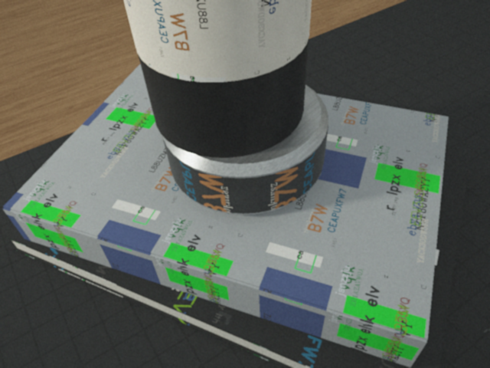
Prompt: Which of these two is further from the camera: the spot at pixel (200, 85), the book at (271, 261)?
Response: The book at (271, 261).

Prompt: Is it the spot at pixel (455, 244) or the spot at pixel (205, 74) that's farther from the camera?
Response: The spot at pixel (455, 244).

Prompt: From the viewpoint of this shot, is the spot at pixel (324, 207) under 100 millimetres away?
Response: No.

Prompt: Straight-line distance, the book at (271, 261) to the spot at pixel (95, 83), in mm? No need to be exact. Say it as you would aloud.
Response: One thousand six hundred three millimetres.

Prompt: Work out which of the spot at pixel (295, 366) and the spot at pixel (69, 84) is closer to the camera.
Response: The spot at pixel (295, 366).

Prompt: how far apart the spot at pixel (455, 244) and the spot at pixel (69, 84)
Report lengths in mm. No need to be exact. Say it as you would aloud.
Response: One thousand six hundred sixty-one millimetres.

